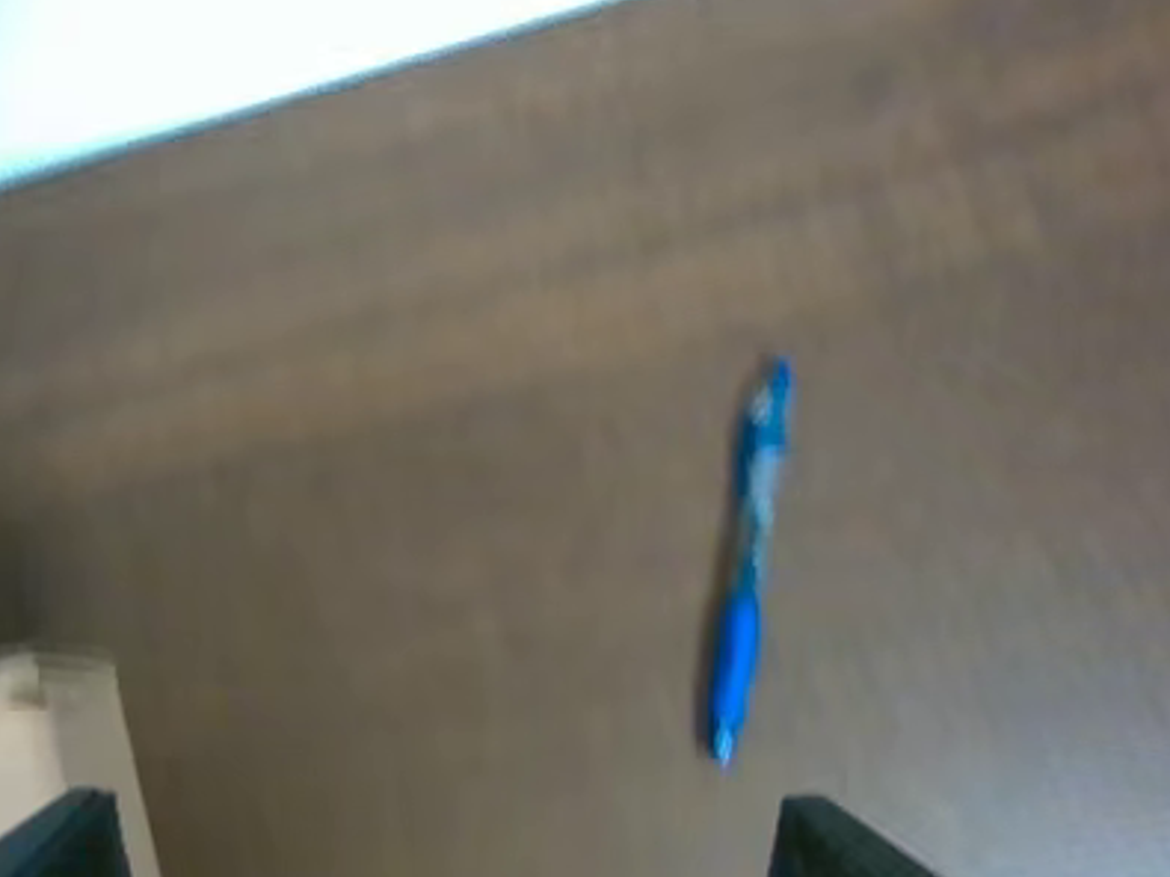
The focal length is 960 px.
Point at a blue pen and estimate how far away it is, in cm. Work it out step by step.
Location: (765, 416)
Endpoints: (725, 763), (771, 366)
Apparent span = sqrt((771 - 725)**2 + (763 - 366)**2) = 400 px
True span ~ 14.3 cm
Distance from the camera = focal length * true span / apparent span = 960 * 14.3 / 400 = 34.3 cm
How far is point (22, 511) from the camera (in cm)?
39.0
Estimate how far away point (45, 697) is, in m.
0.261
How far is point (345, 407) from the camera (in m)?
0.376
